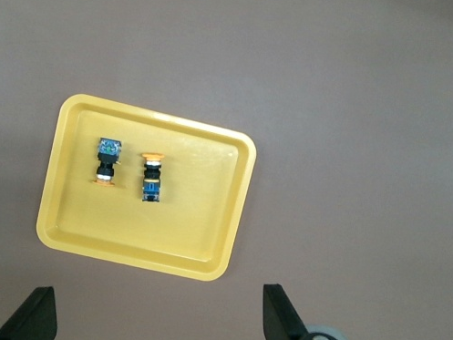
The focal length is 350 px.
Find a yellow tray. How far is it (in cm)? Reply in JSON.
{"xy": [71, 216], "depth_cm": 61.6}
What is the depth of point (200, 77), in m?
0.60
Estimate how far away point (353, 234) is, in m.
0.64
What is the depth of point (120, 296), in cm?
63.1
